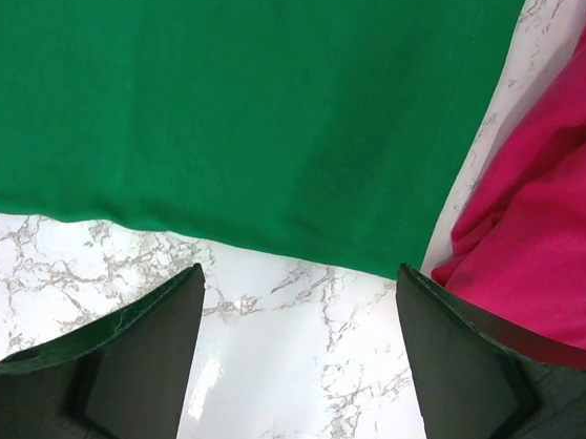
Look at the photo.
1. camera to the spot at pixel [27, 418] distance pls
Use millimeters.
56 mm
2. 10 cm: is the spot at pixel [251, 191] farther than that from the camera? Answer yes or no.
yes
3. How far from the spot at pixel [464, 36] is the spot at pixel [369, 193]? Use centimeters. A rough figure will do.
9 cm
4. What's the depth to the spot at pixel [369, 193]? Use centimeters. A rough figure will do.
22 cm
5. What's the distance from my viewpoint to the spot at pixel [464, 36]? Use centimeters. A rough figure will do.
19 cm
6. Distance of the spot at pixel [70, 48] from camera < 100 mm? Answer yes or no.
no
